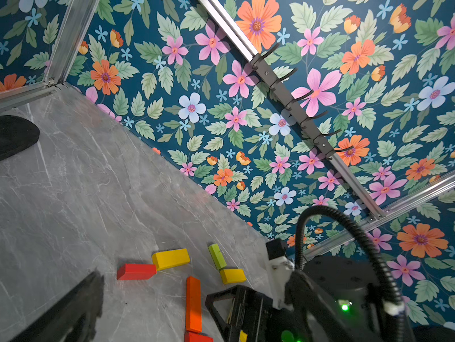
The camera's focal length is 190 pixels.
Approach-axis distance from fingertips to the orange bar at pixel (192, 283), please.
0.202 metres
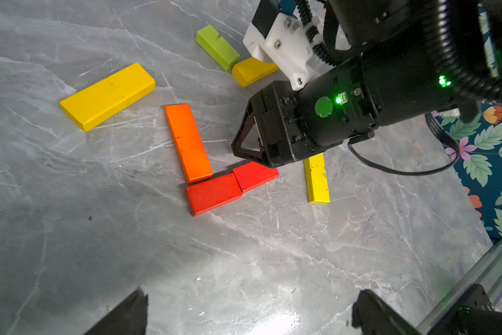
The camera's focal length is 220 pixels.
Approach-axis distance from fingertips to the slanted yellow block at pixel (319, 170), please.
0.229 metres
